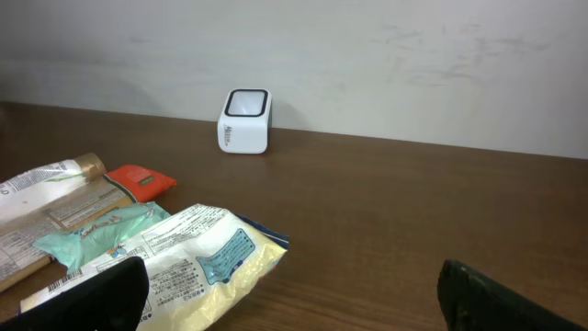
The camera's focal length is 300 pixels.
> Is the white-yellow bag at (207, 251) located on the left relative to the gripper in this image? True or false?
True
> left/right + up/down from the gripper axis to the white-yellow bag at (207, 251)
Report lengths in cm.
left by 8.5; down by 13.0
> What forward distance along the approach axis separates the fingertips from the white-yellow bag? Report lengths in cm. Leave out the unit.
16.1
